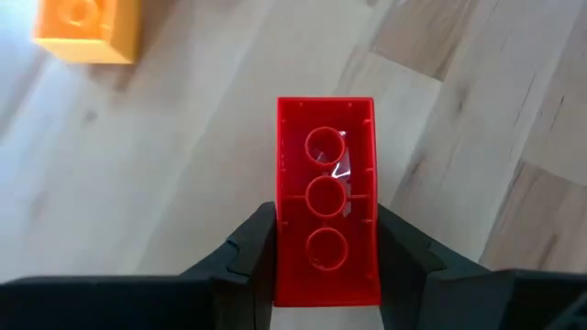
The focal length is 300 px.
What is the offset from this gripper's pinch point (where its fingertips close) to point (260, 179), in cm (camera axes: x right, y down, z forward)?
(-2.6, -1.4, 2.3)

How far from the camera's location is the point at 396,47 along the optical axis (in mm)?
138

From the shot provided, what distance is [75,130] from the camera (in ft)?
0.46

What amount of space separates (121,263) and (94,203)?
30mm

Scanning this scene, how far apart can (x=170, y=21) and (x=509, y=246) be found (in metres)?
0.19

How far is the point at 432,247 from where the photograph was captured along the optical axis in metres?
0.07

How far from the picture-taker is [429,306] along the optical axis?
0.205 feet

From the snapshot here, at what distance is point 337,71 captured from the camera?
138 millimetres

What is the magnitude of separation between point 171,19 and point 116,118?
5.5 centimetres

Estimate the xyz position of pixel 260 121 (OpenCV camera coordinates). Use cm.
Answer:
(-1.6, -2.1, 13.6)

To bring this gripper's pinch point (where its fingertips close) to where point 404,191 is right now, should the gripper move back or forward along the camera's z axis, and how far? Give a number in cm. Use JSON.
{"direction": "forward", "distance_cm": 2.0}

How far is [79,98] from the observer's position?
0.14 meters

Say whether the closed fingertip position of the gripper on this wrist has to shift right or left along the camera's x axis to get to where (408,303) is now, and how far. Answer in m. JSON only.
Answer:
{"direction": "right", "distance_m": 0.017}

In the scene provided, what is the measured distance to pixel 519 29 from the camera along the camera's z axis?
0.14 m

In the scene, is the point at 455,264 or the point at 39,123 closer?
the point at 455,264

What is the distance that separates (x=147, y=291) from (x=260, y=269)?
36mm

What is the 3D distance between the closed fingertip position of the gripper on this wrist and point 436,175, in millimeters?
58

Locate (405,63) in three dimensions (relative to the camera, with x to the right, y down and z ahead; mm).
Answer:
(51, -48, 137)

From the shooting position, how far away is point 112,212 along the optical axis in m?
0.13

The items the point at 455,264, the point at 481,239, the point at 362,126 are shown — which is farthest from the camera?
the point at 481,239

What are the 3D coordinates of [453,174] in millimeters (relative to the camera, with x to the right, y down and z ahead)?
(69, 3, 130)

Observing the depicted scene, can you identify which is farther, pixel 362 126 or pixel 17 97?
pixel 17 97

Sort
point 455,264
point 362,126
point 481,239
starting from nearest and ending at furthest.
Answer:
point 455,264 < point 362,126 < point 481,239

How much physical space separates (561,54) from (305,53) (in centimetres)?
11.7

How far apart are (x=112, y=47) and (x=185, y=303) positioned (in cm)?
12.9

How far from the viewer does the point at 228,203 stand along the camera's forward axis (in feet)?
0.43
